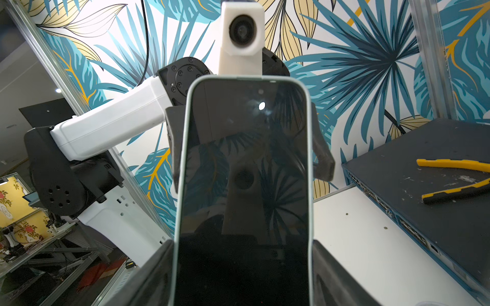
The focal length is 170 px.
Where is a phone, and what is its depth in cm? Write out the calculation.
Pixel: (269, 152)
Opposite edges: (178, 190), (311, 190)
Span in the image = 311 - 178 = 133 px
Real span: about 7.5 cm
Distance = focal length * real span / span in the image = 170 * 7.5 / 133 = 9.6 cm
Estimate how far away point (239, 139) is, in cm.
10.3
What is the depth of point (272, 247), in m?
0.09
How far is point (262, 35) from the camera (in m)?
0.14
